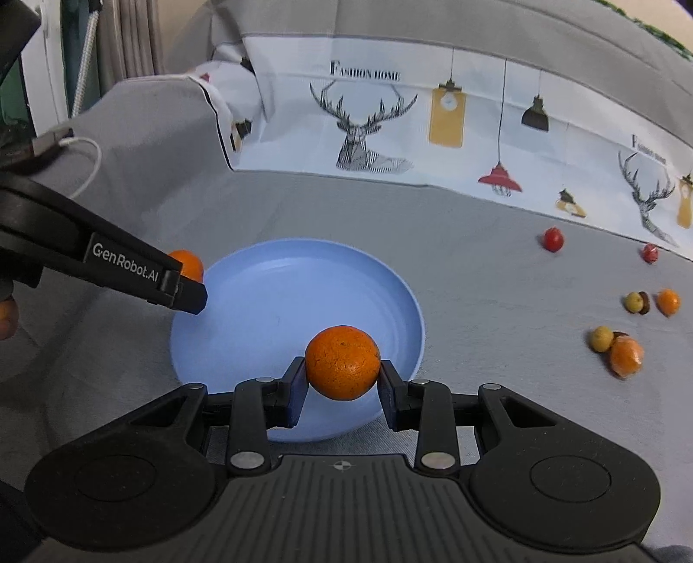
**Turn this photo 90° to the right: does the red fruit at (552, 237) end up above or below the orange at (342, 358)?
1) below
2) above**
1

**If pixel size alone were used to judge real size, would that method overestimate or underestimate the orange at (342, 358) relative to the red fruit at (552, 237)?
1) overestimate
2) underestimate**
1

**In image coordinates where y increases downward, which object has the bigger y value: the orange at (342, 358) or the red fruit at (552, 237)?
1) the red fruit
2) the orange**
2

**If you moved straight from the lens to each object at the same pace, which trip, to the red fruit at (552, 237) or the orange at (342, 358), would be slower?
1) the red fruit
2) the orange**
1

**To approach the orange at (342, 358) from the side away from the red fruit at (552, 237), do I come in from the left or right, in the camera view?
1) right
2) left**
2

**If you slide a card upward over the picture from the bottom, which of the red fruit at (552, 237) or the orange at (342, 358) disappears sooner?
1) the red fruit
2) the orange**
2

